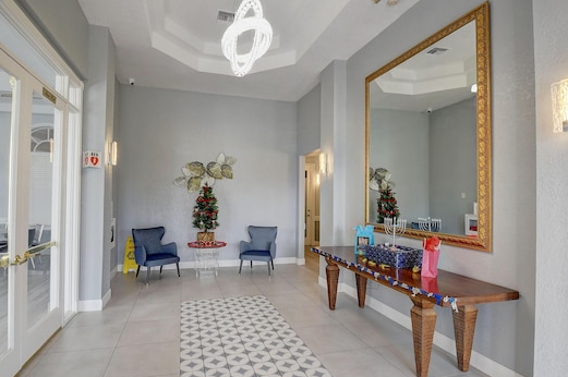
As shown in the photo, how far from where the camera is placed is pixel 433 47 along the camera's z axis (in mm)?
3395

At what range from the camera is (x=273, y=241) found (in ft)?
20.7

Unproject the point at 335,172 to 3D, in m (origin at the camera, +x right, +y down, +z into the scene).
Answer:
(0.77, -0.23, 4.97)

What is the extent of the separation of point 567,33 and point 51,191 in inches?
170

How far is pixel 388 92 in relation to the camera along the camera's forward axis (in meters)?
4.12

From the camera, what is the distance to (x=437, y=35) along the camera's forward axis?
3356 mm

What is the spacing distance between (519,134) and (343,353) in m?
2.30

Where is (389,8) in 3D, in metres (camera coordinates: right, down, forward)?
(1.17, -2.01, 3.76)

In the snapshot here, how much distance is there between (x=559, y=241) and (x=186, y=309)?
3.68 metres

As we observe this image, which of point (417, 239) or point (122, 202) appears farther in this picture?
point (122, 202)

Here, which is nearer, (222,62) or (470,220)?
(470,220)

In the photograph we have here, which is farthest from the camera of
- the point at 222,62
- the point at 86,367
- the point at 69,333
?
the point at 222,62

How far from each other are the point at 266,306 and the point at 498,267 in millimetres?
2614

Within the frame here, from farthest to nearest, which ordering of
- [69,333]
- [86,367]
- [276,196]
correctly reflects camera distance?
[276,196] > [69,333] > [86,367]

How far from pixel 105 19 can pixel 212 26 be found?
5.02ft

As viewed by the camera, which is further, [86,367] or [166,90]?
[166,90]

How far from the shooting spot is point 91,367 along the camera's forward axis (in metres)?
2.54

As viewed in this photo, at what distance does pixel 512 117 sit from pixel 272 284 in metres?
3.92

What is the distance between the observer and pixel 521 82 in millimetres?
2556

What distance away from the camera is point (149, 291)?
4.72 metres

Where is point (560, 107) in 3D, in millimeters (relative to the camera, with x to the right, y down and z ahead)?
(1647, -479, 2032)

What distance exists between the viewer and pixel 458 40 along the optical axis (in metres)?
3.13

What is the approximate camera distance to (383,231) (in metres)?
4.06
